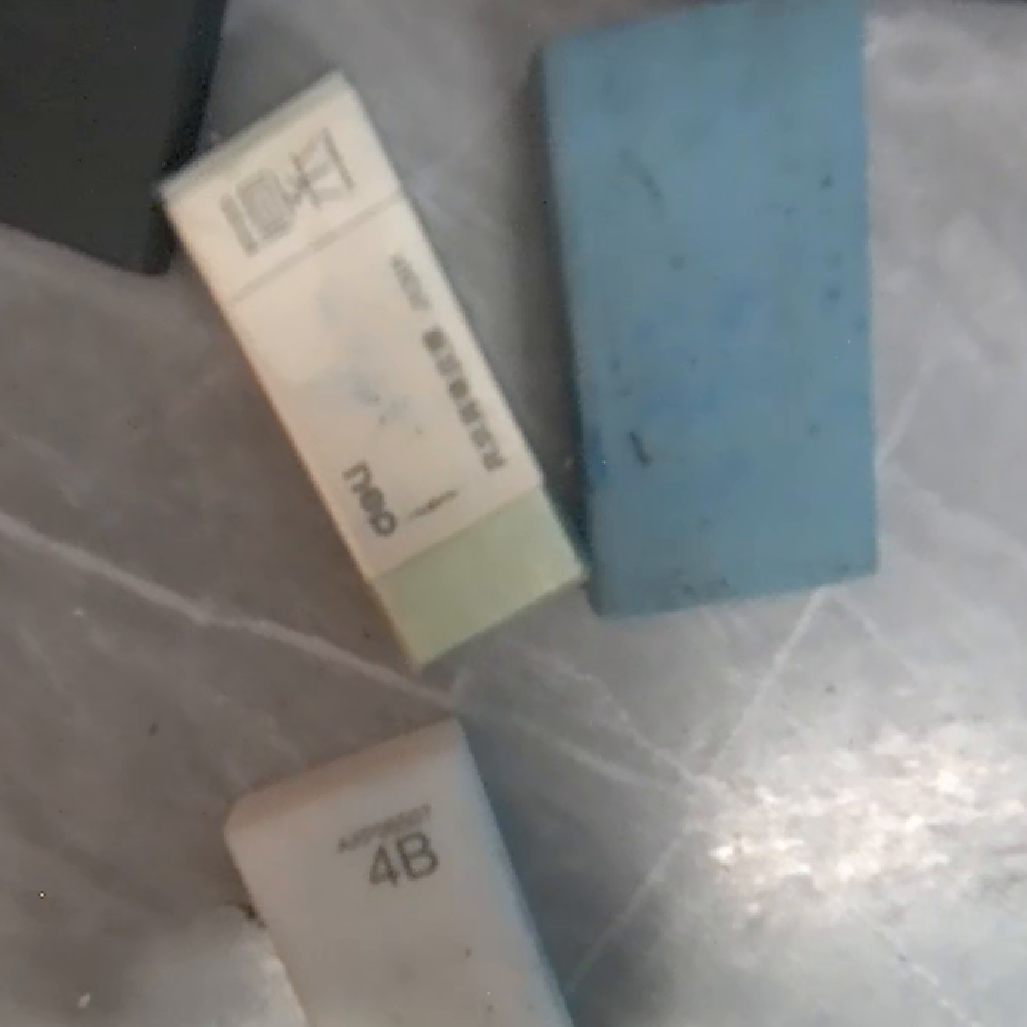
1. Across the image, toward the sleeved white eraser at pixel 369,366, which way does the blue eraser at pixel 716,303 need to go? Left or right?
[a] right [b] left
b
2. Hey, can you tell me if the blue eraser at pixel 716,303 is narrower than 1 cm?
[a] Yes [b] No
b
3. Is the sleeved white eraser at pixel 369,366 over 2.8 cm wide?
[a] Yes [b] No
b
